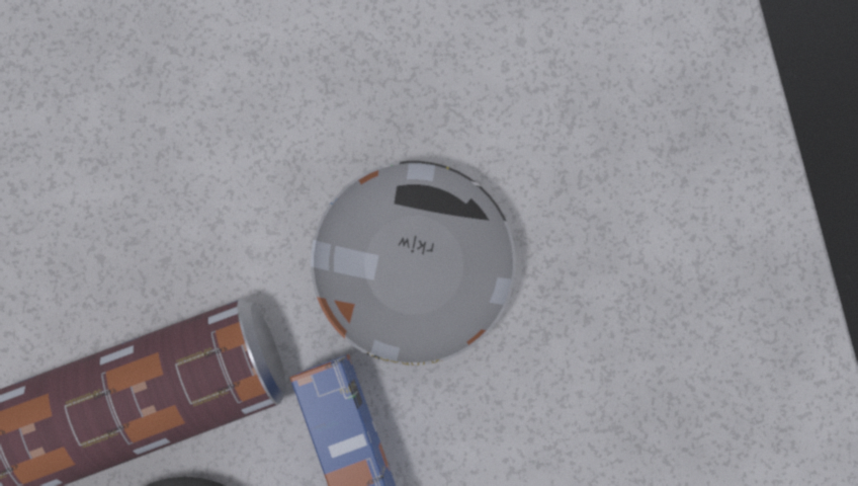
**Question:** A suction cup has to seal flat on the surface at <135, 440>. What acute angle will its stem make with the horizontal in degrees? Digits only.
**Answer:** 45

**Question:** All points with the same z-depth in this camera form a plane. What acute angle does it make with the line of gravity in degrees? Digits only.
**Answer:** 86

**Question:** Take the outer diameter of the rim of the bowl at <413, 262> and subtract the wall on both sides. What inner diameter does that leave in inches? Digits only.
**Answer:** 3.7

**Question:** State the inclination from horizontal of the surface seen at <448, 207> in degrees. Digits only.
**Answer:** 39

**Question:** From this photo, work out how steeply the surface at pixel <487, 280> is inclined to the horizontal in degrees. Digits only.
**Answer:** 44

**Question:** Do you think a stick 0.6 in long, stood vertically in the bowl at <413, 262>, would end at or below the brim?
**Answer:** yep

